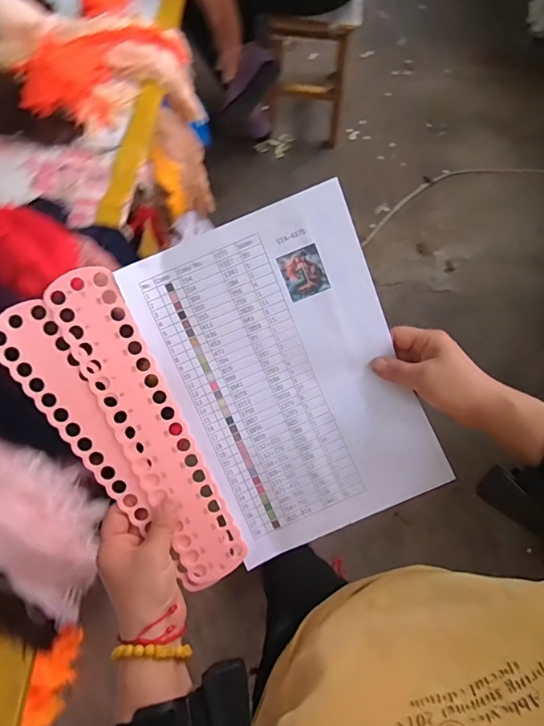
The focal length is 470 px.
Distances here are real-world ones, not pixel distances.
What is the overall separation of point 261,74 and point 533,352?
4.295ft

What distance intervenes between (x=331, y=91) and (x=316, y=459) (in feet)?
5.13

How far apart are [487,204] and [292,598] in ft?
4.64

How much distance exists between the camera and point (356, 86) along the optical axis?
191.7 centimetres

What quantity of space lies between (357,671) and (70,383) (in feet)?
0.97

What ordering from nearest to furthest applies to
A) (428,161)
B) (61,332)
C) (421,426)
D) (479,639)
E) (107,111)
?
(479,639), (61,332), (421,426), (107,111), (428,161)

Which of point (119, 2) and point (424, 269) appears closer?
point (119, 2)

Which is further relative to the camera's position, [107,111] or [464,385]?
[107,111]

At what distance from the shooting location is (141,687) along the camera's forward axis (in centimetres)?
34.0

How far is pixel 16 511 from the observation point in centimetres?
57.4

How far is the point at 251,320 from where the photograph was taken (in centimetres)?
42.7

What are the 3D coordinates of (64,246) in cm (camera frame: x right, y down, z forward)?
(-30.1, -16.9, 68.3)

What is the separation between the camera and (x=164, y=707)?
33.7cm

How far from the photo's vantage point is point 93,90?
89.2cm

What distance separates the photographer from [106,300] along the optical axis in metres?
0.39

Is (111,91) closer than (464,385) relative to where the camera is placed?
No

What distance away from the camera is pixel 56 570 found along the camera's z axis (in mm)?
600

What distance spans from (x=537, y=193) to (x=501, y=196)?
0.12 meters

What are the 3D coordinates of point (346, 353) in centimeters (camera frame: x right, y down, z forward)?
(6.9, -0.9, 44.1)

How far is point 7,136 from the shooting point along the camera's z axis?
873mm

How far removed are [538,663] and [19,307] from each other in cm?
42.1

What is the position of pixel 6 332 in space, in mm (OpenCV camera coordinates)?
(-215, -25, 383)

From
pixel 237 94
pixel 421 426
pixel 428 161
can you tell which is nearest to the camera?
pixel 421 426
